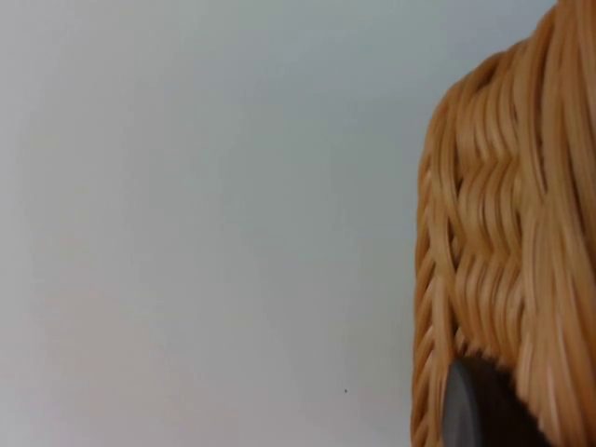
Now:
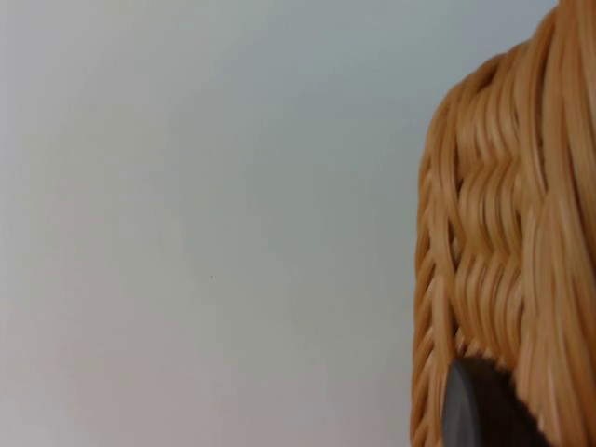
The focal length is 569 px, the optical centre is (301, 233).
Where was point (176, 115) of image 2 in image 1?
[125, 19]
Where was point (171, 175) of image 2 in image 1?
[122, 86]
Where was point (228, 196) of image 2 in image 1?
[186, 110]
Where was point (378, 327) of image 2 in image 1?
[348, 249]
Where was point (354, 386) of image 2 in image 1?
[323, 309]
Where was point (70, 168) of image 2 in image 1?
[8, 77]
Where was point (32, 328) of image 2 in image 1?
out of view
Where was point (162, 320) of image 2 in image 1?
[118, 243]
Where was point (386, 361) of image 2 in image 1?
[356, 284]
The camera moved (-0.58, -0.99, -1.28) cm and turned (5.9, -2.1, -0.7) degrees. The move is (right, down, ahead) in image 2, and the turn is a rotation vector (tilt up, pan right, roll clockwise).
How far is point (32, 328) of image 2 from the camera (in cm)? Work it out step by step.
Same point in image 1: out of view, so can't triangulate
Depth by eye ≈ 22.2 cm
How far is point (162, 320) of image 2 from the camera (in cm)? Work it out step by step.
Same point in image 1: (118, 243)
Lens distortion: small
Without the rotation = (118, 243) rotated by (-5.9, 2.1, 0.7) degrees = (139, 299)
Disparity in x = 139 - 162 = -23 px
Pixels from centre = 139 - 301 = -162 px
Depth = (focal length * move right - pixels from centre * move ahead) / disparity = (569 * (-0.58) - (-162) * (-1.28)) / (-23) = (-330.02 - 207.36) / (-23) = -537.38 / (-23) = 23.4 cm
